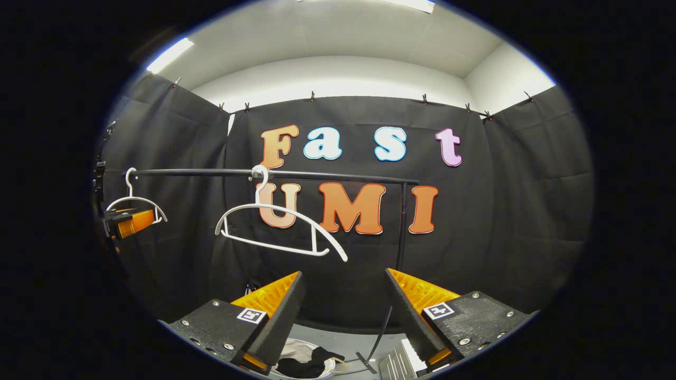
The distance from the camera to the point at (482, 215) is 854 millimeters.
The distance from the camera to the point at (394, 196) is 947 millimeters.
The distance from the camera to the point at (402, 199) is 511 millimeters.
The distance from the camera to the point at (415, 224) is 928 millimeters.
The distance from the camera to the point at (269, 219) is 1034 millimeters.
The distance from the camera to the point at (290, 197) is 1011 millimeters.
